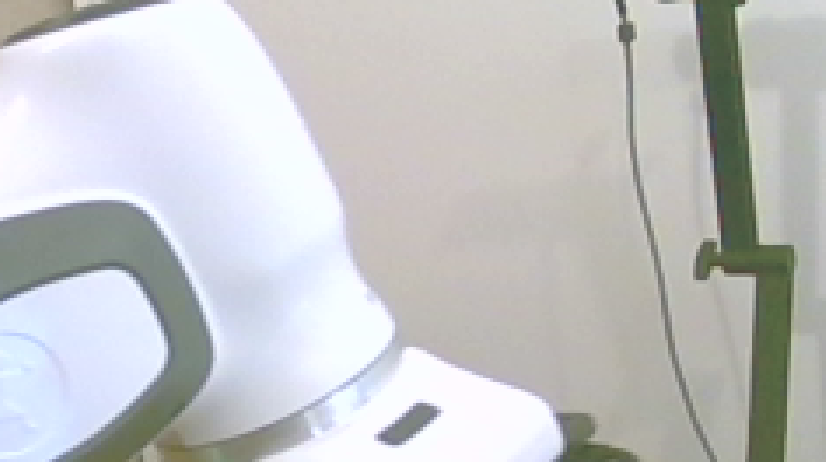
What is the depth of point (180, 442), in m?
0.430
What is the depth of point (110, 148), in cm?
38.4
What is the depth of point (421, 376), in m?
0.430
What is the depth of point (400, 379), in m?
0.426
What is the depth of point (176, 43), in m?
0.388
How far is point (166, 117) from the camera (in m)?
0.386
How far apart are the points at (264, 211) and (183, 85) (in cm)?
4.2
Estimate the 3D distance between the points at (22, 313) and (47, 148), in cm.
5.0
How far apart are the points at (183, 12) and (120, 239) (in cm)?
7.2
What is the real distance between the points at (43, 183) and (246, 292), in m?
0.066
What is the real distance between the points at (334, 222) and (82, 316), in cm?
9.2
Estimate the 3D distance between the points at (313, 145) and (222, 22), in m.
0.046
